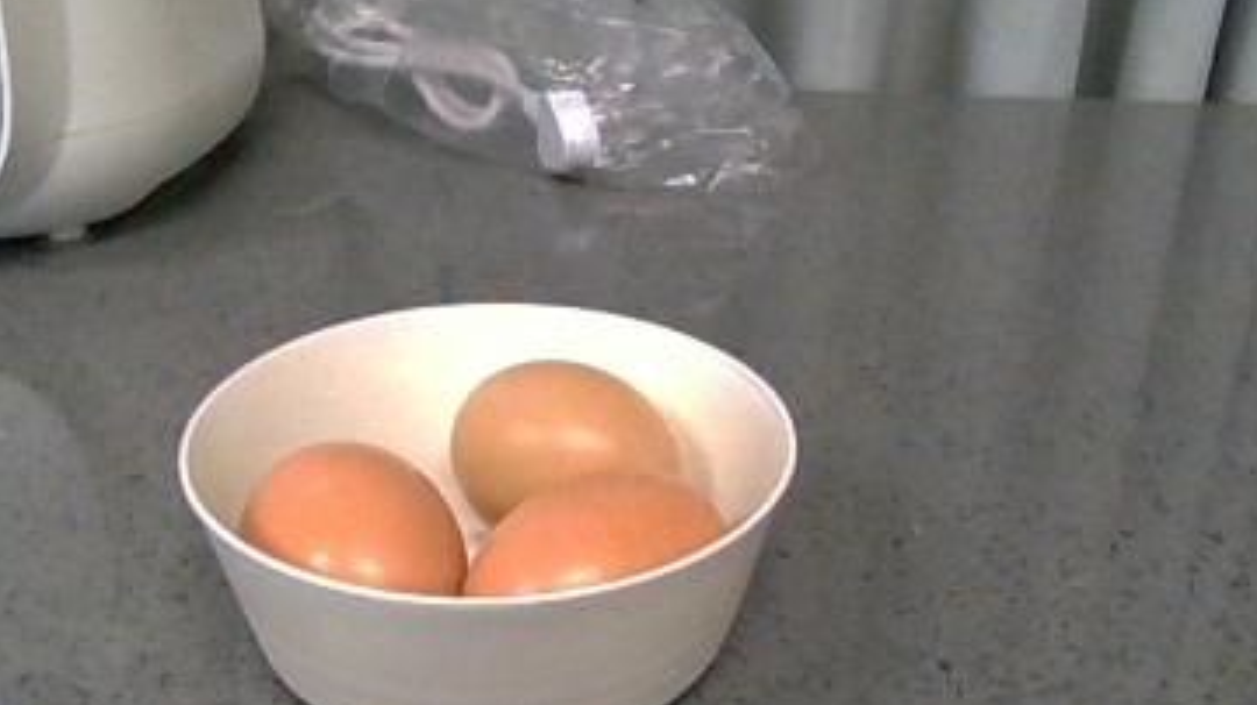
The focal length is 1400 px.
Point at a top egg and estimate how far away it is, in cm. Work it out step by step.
Position in the image: (542, 424)
Opposite edges: (450, 456), (654, 406)
Span in pixels = sqrt((654 - 450)^2 + (456 - 406)^2) = 210 px
Physical span: about 4.5 cm
Distance = focal length * physical span / span in pixels = 1400 * 4.5 / 210 = 30.0 cm
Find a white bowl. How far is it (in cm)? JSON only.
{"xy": [441, 675], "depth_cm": 23.3}
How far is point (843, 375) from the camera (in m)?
0.402
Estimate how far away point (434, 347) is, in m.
0.315
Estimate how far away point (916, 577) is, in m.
0.312
